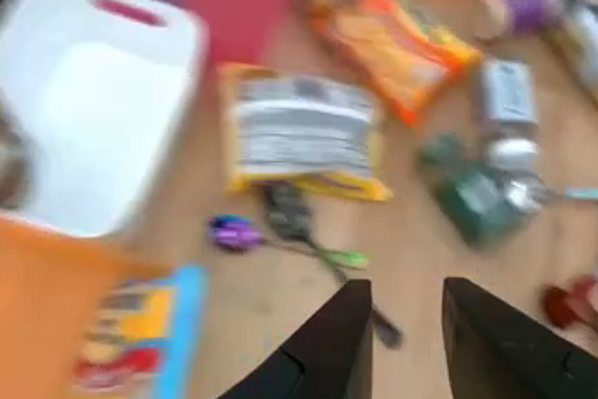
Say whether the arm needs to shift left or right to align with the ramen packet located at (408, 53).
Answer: right
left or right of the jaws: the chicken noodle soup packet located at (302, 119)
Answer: left
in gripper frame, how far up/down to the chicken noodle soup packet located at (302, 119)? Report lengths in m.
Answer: 0.038 m down
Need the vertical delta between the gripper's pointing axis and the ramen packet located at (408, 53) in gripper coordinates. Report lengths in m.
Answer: 0.006 m up
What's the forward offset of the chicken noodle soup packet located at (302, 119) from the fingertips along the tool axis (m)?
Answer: 0.356 m
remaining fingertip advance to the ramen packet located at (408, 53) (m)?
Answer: 0.440 m
